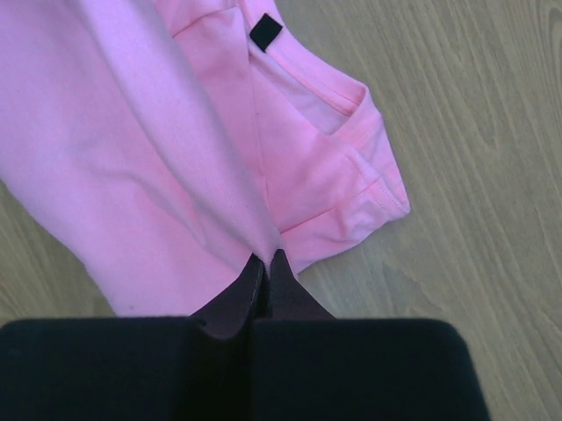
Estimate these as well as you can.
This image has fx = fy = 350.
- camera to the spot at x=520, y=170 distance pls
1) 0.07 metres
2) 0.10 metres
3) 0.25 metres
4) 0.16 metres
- 3)
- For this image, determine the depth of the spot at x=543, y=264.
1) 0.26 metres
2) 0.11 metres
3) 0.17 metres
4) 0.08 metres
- 1)
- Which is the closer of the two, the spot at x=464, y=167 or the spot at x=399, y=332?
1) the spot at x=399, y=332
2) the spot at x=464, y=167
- 1)
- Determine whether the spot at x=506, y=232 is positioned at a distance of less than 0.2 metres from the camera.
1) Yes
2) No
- 2)
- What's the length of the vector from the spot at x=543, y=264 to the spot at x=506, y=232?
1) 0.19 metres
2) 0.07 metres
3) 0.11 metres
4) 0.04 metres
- 4)
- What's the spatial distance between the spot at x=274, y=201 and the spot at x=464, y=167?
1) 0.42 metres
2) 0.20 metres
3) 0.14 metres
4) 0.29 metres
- 3)
